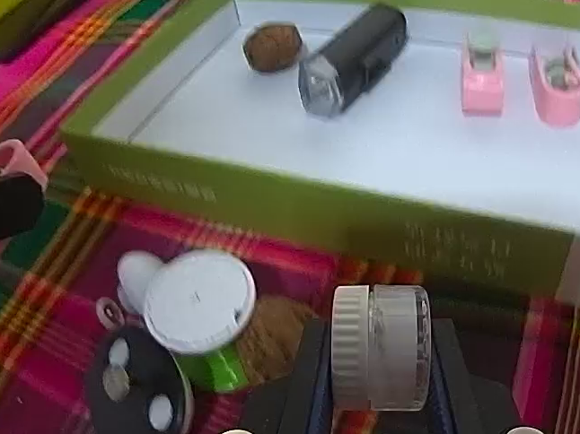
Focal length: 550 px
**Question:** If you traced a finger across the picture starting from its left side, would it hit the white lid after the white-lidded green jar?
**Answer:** Yes

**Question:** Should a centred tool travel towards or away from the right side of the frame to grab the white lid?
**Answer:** Towards

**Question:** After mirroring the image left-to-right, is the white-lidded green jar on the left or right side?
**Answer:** Right

